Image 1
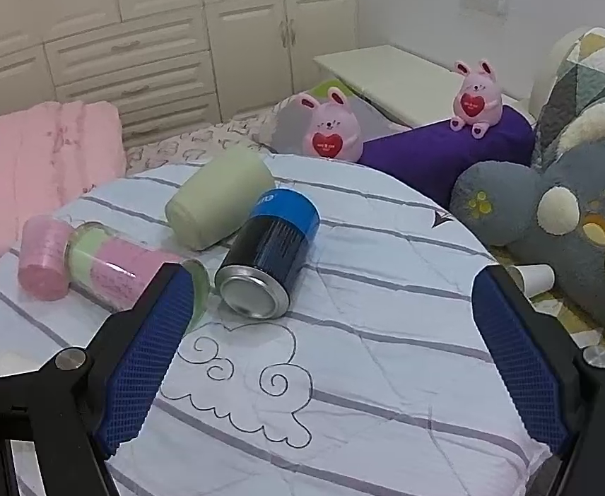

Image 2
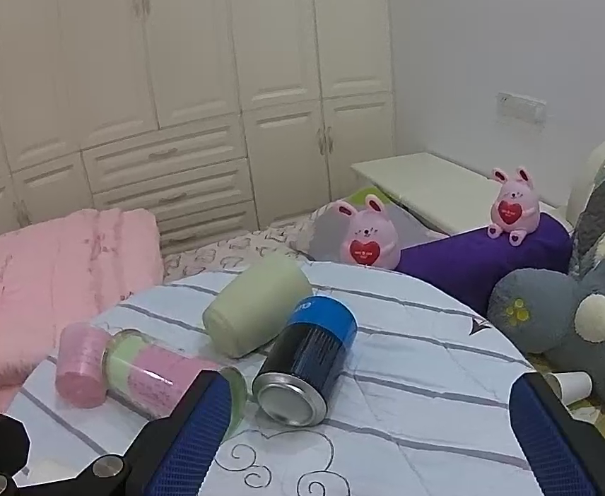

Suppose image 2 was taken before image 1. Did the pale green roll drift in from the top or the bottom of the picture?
the bottom
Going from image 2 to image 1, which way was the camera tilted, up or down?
down
